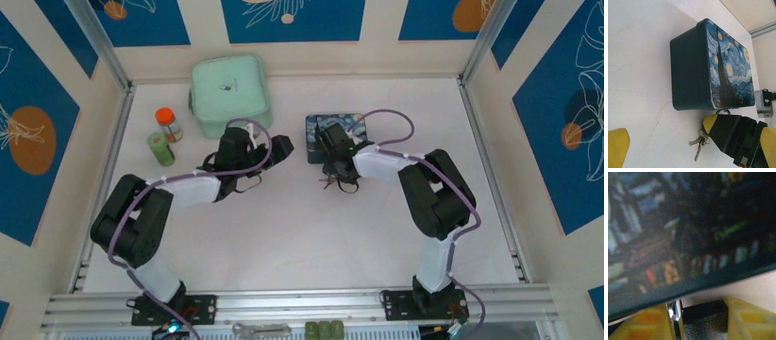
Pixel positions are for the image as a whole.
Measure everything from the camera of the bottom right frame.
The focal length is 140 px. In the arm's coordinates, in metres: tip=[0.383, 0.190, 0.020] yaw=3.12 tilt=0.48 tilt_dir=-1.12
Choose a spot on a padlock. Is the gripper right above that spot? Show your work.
Padlock: pixel (674, 316)
Spot straight below the gripper: (701, 303)
Gap right in the picture ≈ -0.006 m
Gap up in the picture ≈ 0.005 m (measured parallel to the ground, though from here the point appears below the landing spot)
Picture right, in the arm's axes = (cos(yaw), sin(yaw)) = (cos(3.12), sin(3.12)) = (-1.000, 0.022)
Picture up, in the arm's axes = (-sin(yaw), cos(yaw)) = (-0.022, -1.000)
Move = gap right · picture right + gap up · picture up = -0.006 · (-1.000, 0.022) + 0.005 · (-0.022, -1.000) = (0.006, -0.005) m
Goal = tip + move = (0.383, 0.190) + (0.006, -0.005) = (0.389, 0.185) m
Distance to move = √(0.006² + (-0.005)²) = 0.008 m
Lined up (within 0.02 m)? 0.008 < 0.02, so yes
